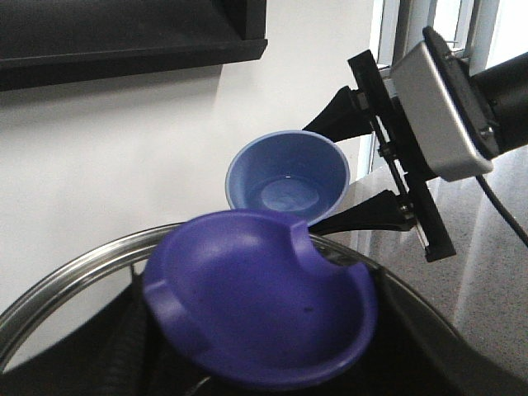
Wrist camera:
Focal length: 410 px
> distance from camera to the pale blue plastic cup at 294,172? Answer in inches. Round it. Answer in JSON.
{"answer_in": 13}
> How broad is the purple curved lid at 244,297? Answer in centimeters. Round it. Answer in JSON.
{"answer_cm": 5}
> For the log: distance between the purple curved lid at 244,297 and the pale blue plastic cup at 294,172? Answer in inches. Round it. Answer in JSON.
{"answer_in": 9}
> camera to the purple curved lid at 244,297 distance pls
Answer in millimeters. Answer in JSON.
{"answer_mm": 102}
